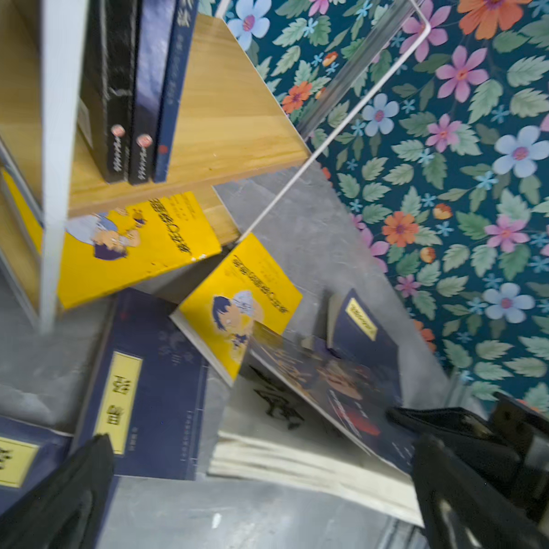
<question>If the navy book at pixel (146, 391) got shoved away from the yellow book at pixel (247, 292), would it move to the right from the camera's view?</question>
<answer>no</answer>
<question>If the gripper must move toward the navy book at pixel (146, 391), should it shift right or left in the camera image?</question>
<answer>left</answer>
